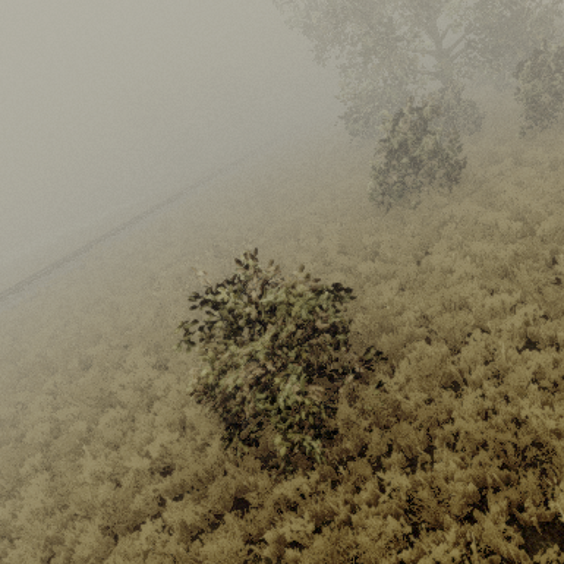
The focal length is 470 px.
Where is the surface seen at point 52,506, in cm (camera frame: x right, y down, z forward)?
(-398, 397, 854)

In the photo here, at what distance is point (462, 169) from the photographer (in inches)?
640

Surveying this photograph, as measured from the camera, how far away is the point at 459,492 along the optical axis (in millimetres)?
5152

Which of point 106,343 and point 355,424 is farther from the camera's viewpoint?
point 106,343

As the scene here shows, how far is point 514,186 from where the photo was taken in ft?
42.5

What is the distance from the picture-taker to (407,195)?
16.9 meters

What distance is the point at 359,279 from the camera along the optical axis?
11518 millimetres

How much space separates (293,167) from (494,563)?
32.1 m

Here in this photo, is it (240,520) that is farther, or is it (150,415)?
(150,415)

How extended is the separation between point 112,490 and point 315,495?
4.04 metres

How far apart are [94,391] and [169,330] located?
2578mm

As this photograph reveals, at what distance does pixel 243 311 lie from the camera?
623 cm

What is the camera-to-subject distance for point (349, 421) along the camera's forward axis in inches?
275

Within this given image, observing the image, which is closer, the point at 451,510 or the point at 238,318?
the point at 451,510

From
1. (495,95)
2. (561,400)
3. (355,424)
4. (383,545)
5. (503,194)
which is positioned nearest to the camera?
(383,545)

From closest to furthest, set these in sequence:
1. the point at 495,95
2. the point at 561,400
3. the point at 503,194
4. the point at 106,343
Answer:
the point at 561,400, the point at 503,194, the point at 106,343, the point at 495,95

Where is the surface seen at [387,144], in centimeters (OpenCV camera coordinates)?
(365, -461, 1598)

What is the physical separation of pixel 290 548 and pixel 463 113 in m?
21.4

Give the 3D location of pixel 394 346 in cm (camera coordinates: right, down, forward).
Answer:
(206, 118, 819)
